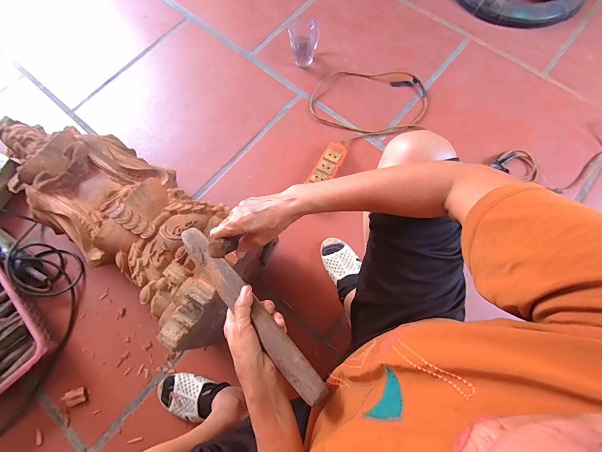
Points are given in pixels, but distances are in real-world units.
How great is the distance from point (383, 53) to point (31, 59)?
120.6 centimetres

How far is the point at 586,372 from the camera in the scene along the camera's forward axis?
0.535 feet

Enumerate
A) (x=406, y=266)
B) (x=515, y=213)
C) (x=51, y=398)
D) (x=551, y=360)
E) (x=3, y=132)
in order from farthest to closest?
(x=3, y=132), (x=51, y=398), (x=406, y=266), (x=515, y=213), (x=551, y=360)

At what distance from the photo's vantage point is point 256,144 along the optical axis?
34.54 inches

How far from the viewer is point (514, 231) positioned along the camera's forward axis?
0.25 m

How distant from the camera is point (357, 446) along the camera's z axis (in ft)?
0.83

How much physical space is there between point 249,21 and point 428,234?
1.08m

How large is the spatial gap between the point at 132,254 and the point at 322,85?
0.72m

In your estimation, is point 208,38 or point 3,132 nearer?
point 3,132

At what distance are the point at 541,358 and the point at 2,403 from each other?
1020mm

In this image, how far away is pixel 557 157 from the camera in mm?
813

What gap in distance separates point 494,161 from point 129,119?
109.4cm

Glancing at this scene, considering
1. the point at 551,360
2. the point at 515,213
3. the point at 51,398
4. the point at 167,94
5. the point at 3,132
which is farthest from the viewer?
the point at 167,94

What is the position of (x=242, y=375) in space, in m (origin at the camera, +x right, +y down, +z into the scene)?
(-0.073, 0.186, 0.363)

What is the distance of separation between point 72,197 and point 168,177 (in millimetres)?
222

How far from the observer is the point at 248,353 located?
1.212 feet

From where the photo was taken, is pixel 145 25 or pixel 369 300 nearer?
pixel 369 300

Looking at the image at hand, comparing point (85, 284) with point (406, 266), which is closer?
point (406, 266)

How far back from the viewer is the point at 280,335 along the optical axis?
0.39 meters

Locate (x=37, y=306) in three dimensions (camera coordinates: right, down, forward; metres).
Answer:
(-0.644, 0.196, 0.711)

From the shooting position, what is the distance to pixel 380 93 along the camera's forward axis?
0.92 metres

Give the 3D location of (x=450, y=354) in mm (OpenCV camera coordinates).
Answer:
(128, 109, 248)

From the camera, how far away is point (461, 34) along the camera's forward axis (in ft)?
3.24
